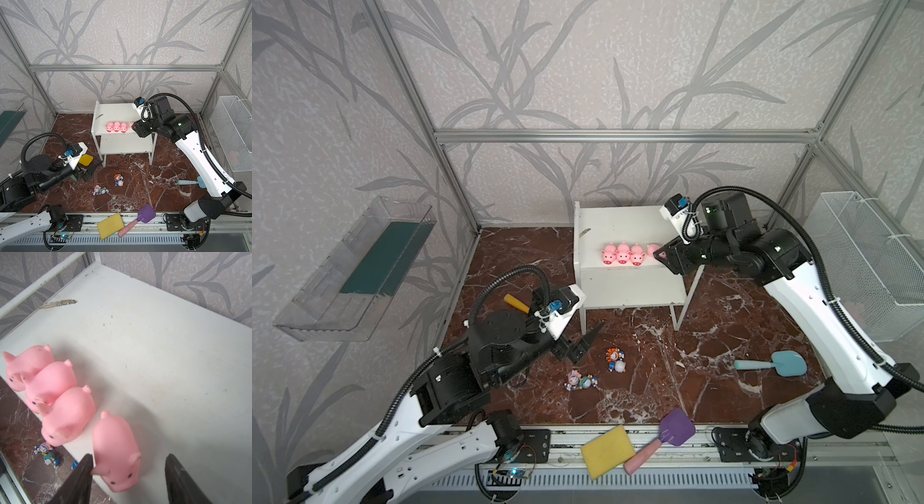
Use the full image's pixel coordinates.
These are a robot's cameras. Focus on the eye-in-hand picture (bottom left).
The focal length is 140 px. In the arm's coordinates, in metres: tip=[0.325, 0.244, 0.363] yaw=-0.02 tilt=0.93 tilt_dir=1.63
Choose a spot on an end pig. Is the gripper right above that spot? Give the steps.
End pig: pixel (116, 448)
Where the gripper would land: (125, 460)
Gap right in the image ≈ -0.005 m
Gap up in the image ≈ 0.006 m
Image right, in the arm's axes = (cos(yaw), sin(yaw)) = (cos(-0.02), sin(-0.02)) = (1.000, -0.020)
Image up, in the arm's axes = (-sin(yaw), cos(yaw)) = (0.020, 1.000)
Move = gap right · image right + gap up · image up = -0.005 · (1.000, -0.020) + 0.006 · (0.020, 1.000) = (-0.005, 0.006) m
Target = tip + move = (0.325, 0.244) + (-0.005, 0.006) = (0.320, 0.250) m
Length of the move = √((-0.005)² + 0.006²) = 0.008 m
Lined up (within 0.02 m)? 0.008 < 0.02, so yes
